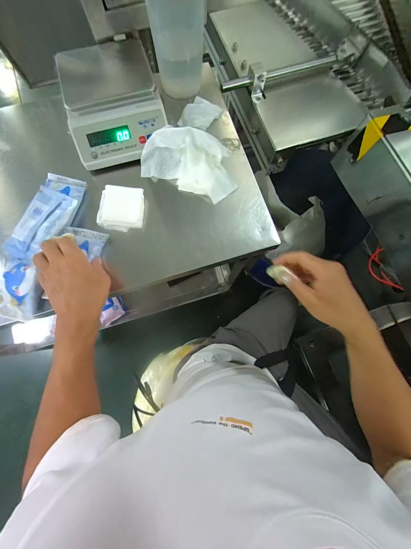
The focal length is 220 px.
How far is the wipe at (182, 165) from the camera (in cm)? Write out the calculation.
Endpoints: (142, 151), (237, 187)
Actual size ≈ 20.5 cm
Apparent size = sqrt((237 - 142)^2 + (187 - 151)^2) = 102 px
Distance = focal length * actual size / apparent size = 220 * 20.5 / 102 = 44.2 cm
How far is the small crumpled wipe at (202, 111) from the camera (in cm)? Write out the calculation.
Endpoints: (187, 104), (217, 119)
Actual size ≈ 7.7 cm
Apparent size = sqrt((217 - 187)^2 + (119 - 104)^2) = 34 px
Distance = focal length * actual size / apparent size = 220 * 7.7 / 34 = 49.8 cm
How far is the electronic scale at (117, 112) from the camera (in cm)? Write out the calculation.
Endpoints: (98, 44), (127, 163)
Actual size ≈ 25.1 cm
Apparent size = sqrt((127 - 98)^2 + (163 - 44)^2) = 122 px
Distance = focal length * actual size / apparent size = 220 * 25.1 / 122 = 45.3 cm
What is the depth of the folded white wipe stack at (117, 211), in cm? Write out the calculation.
Endpoints: (97, 212), (144, 212)
Actual size ≈ 9.4 cm
Apparent size = 144 - 97 = 47 px
Distance = focal length * actual size / apparent size = 220 * 9.4 / 47 = 44.0 cm
